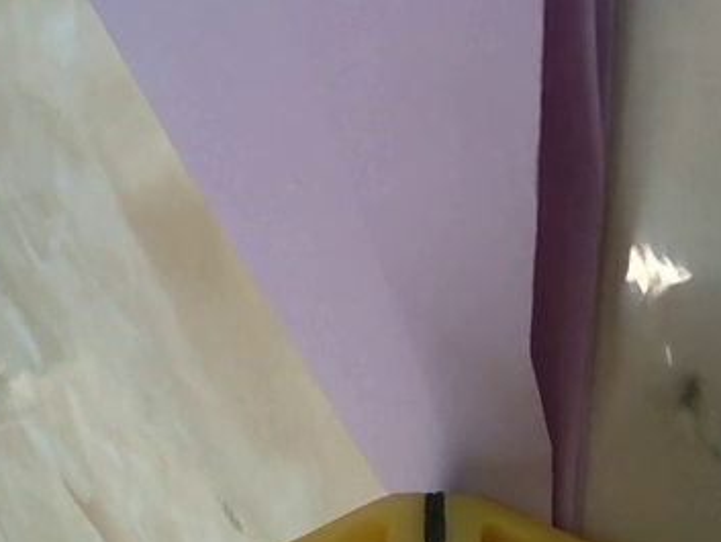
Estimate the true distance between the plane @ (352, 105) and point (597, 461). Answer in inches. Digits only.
1.8
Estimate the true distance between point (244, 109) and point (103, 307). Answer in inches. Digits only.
2.3
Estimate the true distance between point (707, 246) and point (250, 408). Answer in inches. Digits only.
2.9
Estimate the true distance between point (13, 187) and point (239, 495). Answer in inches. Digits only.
2.9
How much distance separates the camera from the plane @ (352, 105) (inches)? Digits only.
3.4
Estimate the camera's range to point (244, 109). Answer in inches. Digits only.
3.9
